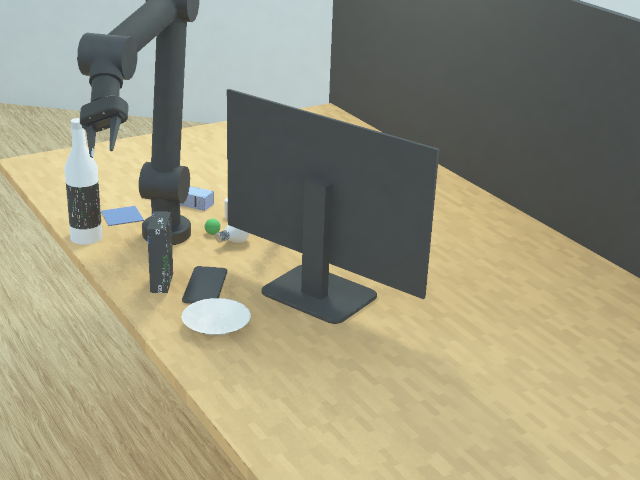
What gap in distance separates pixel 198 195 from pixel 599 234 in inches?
39.75

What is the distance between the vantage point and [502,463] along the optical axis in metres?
1.743

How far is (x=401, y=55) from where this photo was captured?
2.988 m

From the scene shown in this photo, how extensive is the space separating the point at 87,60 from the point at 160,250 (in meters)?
0.427

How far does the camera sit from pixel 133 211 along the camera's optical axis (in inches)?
101.64

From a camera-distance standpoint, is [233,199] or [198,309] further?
[233,199]

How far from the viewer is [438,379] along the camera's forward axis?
6.439ft

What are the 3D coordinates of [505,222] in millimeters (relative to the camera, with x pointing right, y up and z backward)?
(480, 45, -2607)

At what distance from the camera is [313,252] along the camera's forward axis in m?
2.164

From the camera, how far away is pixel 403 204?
2005 mm

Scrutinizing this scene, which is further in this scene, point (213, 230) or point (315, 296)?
point (213, 230)

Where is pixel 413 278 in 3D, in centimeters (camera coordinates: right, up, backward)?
(19.1, -7.9, -205.6)

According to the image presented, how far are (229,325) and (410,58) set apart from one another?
1196 millimetres

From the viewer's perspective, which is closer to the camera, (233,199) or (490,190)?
(233,199)

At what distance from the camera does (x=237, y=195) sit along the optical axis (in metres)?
2.282

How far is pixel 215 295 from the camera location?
220.6 cm

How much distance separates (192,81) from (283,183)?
3261 millimetres
